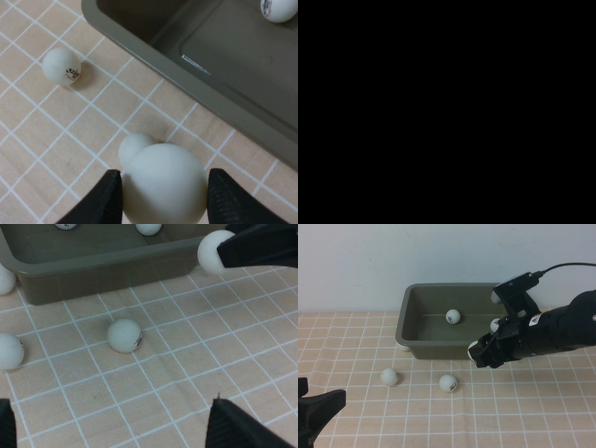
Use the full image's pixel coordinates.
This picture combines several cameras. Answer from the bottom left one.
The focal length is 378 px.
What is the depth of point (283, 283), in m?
0.585
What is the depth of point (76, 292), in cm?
46.7
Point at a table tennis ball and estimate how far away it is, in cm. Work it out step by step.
Pixel: (208, 251)
Edge pixels: (208, 272), (219, 230)
Apparent size = √((219 - 208)² + (272 - 230)²) = 43 px
Real size ≈ 3.8 cm
Distance from the camera = focal length · real size / apparent size = 378 · 3.8 / 43 = 33.4 cm
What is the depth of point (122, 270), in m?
0.451
